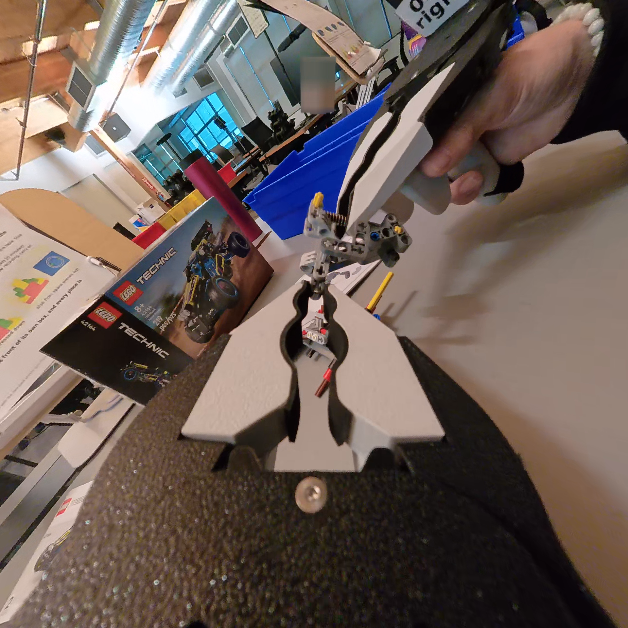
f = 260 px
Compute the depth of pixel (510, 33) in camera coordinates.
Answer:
about 16.0cm
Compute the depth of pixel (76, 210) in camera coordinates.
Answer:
about 38.6cm
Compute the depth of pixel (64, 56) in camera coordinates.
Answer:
about 387.0cm
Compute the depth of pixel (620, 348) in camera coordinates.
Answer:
about 13.2cm
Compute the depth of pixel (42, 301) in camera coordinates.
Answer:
about 33.0cm
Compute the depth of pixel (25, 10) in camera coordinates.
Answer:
about 298.9cm
